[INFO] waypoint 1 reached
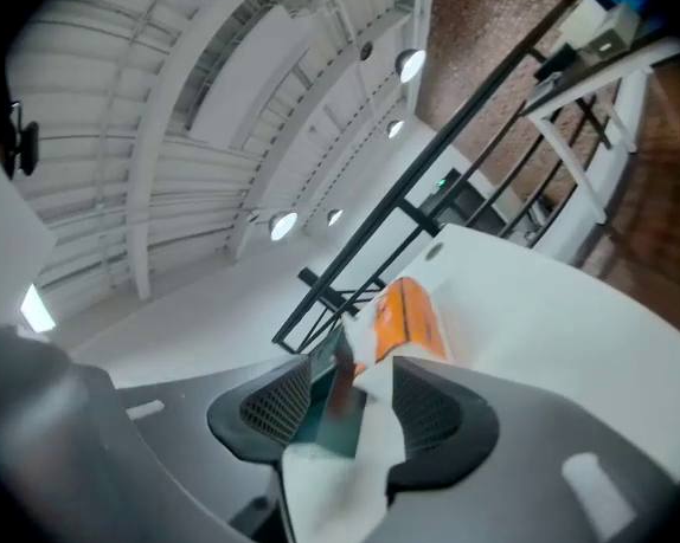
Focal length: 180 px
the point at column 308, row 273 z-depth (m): 2.39
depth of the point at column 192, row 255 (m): 2.73
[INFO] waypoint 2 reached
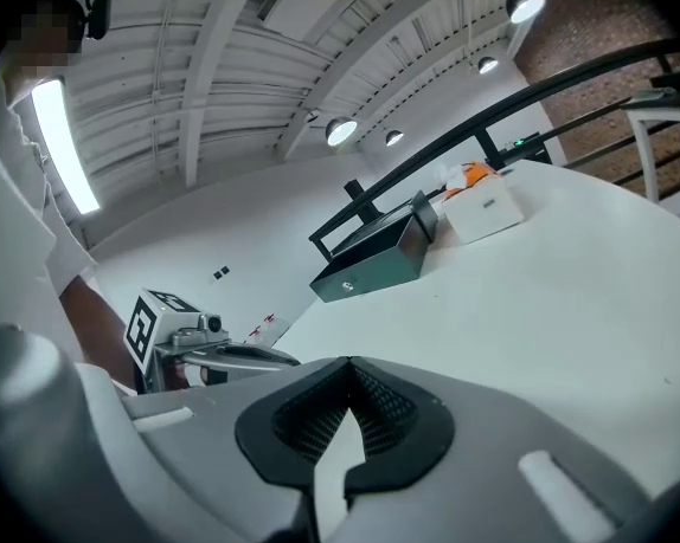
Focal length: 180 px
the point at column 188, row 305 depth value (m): 0.18
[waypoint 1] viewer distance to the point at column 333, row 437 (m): 0.17
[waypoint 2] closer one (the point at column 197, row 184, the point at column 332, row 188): point at column 197, row 184
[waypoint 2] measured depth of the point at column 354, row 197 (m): 2.29
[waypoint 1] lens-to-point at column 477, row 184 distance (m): 4.27
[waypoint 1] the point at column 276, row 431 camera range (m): 0.07
